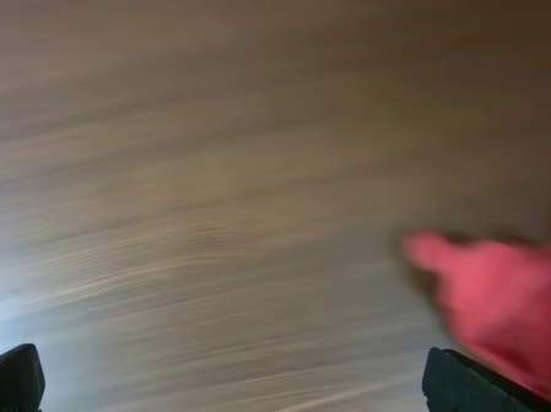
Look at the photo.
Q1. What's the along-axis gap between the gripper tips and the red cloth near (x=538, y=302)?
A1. 6.7 inches

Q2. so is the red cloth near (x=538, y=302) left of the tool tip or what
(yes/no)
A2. no

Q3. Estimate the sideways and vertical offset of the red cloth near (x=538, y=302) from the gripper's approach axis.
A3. right: 8.6 inches, then down: 4.2 inches

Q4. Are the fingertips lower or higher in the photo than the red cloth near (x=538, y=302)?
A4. lower

